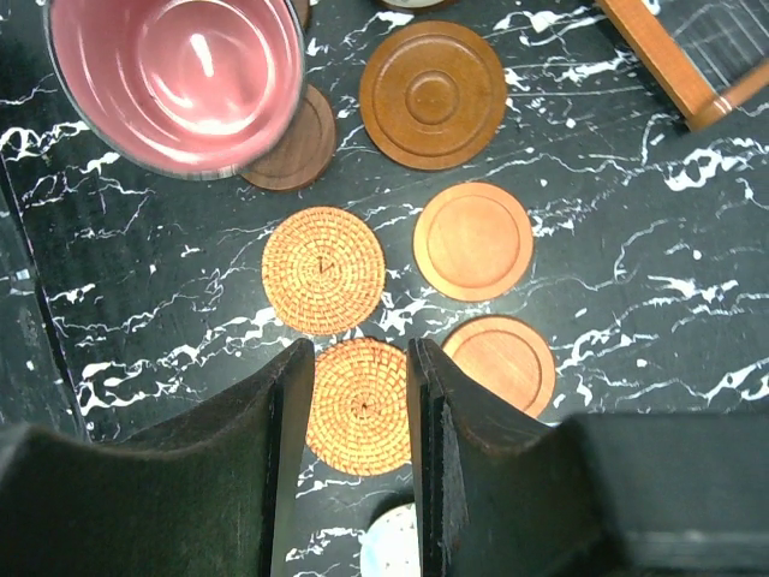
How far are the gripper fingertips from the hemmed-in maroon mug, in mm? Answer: The Euclidean distance from the gripper fingertips to the hemmed-in maroon mug is 116mm.
